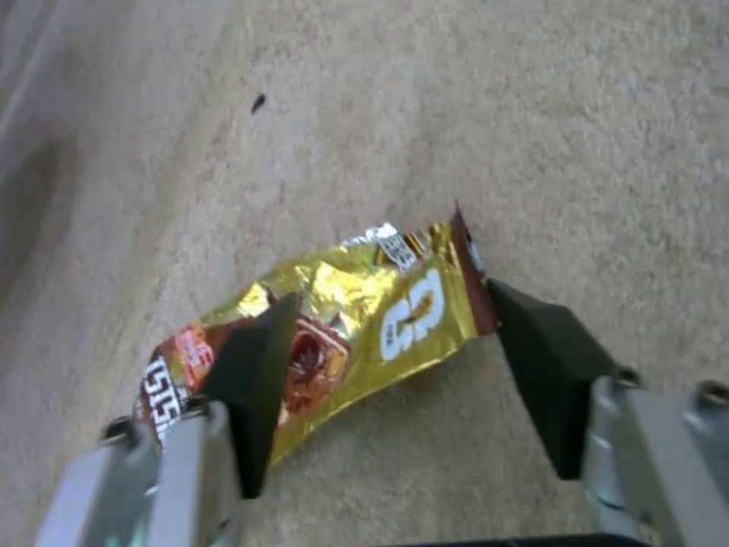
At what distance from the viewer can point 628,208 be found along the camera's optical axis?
0.453 ft

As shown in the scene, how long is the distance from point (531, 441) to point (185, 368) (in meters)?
0.163

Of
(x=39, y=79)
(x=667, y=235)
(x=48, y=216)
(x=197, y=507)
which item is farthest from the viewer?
(x=39, y=79)

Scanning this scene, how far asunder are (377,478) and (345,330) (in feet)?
0.159

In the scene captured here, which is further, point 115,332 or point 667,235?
point 115,332

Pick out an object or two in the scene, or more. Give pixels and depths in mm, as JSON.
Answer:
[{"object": "wrapper", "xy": [356, 320], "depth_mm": 154}]

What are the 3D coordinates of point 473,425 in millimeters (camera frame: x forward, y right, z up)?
(145, 42, -45)

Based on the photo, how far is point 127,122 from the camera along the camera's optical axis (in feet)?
1.019

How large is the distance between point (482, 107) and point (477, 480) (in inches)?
4.76

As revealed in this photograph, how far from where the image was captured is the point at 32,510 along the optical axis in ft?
0.815

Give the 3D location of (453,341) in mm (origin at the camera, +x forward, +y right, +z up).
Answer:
(130, 31, -19)

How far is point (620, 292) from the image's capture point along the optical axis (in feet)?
0.438

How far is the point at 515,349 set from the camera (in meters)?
0.121

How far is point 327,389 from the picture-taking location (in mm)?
157

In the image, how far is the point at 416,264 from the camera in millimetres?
145

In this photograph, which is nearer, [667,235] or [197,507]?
[197,507]

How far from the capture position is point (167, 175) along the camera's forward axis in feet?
0.881

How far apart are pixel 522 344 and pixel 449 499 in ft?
0.189
